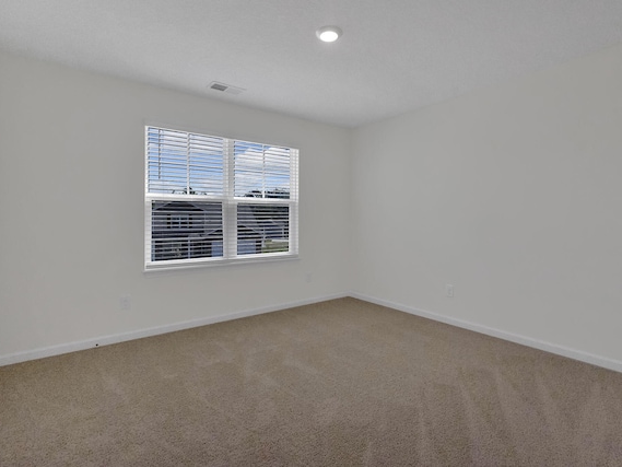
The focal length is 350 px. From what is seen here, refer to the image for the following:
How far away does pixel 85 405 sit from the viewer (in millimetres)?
2248

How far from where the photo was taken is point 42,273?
3.00m

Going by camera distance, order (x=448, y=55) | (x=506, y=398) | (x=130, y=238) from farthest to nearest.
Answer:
(x=130, y=238) > (x=448, y=55) > (x=506, y=398)

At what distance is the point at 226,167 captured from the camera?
4.05m

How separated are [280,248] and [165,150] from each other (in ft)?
5.88

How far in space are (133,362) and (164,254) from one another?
1153 millimetres

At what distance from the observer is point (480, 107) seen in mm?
3592

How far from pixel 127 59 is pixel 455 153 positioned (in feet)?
10.8

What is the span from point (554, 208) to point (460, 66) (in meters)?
1.49

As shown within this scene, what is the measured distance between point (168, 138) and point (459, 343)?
353 cm

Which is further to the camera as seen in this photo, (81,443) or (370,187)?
(370,187)

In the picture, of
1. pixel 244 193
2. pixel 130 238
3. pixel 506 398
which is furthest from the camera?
pixel 244 193

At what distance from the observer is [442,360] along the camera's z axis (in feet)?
9.62

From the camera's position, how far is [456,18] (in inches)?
91.2

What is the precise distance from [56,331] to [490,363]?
3.66 m

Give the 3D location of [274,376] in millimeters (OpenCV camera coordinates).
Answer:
(-269, 1070, 2643)

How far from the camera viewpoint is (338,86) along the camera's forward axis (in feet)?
11.5

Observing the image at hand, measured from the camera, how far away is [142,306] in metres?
3.50

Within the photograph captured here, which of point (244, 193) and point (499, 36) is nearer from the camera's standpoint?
point (499, 36)

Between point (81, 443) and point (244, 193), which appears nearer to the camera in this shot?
point (81, 443)

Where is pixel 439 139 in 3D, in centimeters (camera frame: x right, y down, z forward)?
(147, -107, 399)

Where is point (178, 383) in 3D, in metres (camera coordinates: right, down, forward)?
(-0.95, 1.07, 2.54)

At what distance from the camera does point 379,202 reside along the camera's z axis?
476 cm
